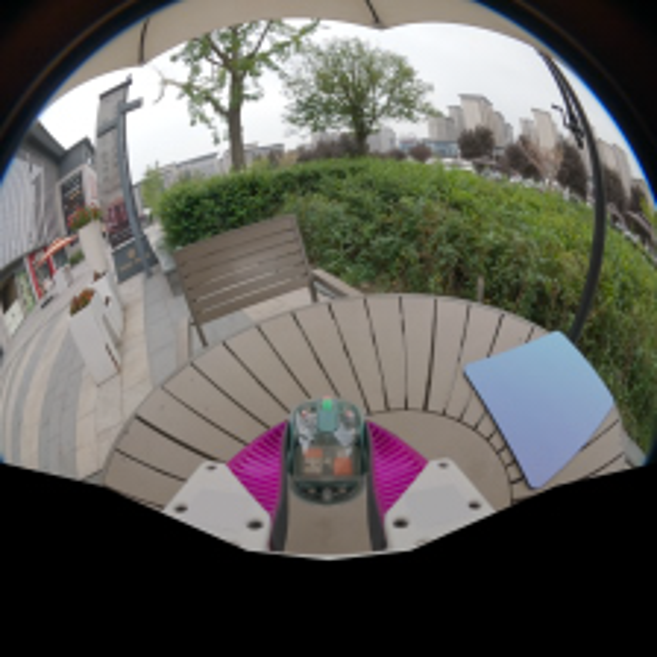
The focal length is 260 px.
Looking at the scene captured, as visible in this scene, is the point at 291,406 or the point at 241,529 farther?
the point at 291,406

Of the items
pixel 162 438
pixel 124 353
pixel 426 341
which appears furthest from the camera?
pixel 124 353

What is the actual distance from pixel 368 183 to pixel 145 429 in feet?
9.688

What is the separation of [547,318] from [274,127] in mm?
5624

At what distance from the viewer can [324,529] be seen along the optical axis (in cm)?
18.2

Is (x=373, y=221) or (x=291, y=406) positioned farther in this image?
(x=373, y=221)

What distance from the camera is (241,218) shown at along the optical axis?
2944 mm

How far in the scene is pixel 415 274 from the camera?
5.850 feet

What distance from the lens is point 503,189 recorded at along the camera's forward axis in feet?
6.306

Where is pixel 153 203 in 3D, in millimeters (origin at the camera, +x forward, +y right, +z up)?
(3661, -3407, 2410)

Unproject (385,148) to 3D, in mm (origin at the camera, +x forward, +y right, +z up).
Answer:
(4726, 1304, 4122)

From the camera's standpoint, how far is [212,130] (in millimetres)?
3545

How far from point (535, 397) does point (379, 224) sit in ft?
7.152

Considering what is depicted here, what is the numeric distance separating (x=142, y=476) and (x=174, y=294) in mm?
2922

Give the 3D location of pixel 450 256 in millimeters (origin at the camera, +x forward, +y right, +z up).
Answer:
(1552, 819, 479)

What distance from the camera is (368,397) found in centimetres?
31.6

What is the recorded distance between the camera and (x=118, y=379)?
58.46 inches

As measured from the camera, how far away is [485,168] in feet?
12.366

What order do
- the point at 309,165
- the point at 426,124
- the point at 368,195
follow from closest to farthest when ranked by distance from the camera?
the point at 368,195
the point at 309,165
the point at 426,124

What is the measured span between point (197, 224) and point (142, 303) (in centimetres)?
123.8

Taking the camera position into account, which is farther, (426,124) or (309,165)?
(426,124)

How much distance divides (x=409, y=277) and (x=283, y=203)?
2.127 meters

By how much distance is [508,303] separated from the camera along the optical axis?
1258mm
